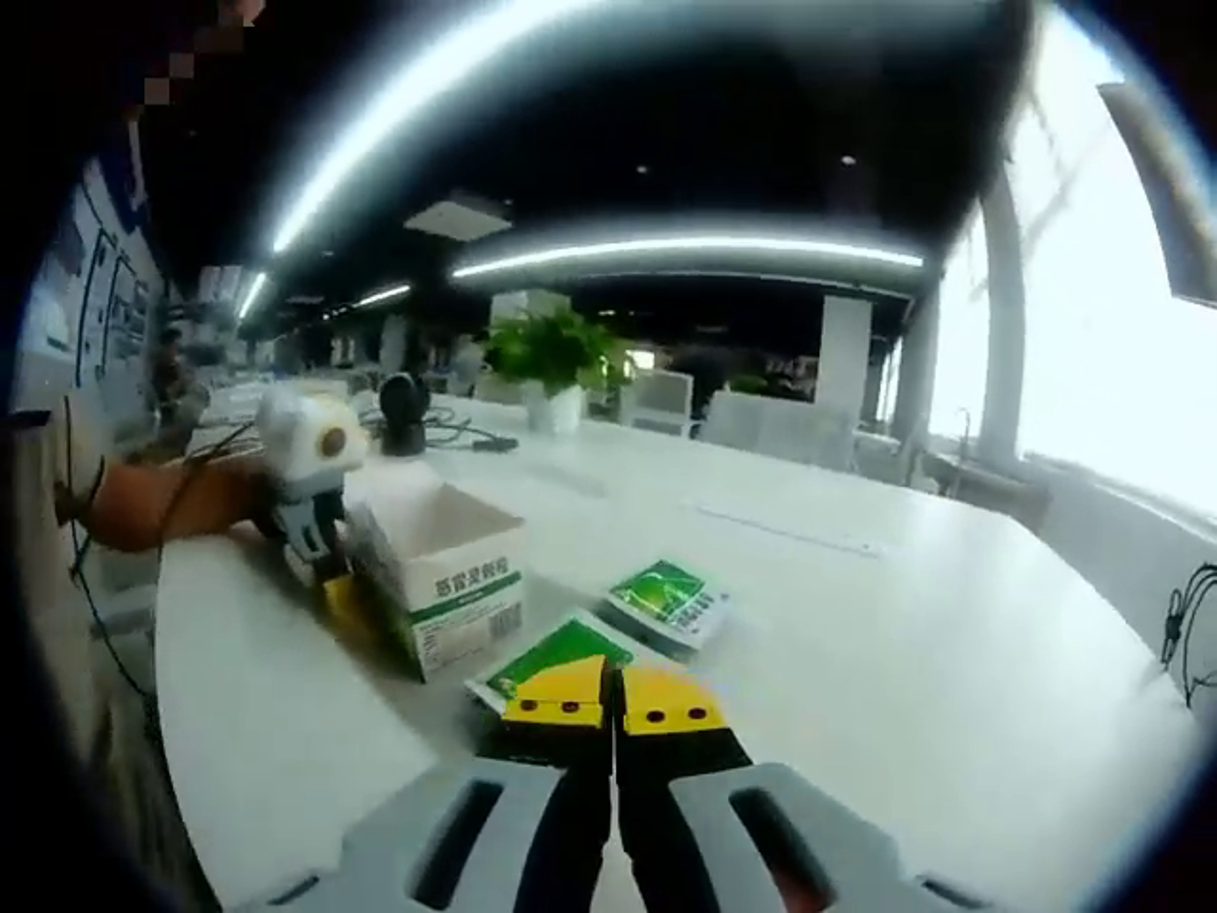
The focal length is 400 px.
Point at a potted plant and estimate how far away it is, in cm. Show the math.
Location: (560, 356)
Edge pixels: (521, 385), (608, 330)
Apparent size = sqrt((608 - 521)**2 + (385 - 330)**2) = 103 px
Physical size ~ 24.7 cm
Depth = focal length * physical size / apparent size = 400 * 24.7 / 103 = 95.9 cm
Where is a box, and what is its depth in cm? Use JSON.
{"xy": [442, 552], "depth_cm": 16.6}
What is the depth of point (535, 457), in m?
0.715
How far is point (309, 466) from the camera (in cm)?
21.7
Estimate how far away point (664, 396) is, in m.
2.903
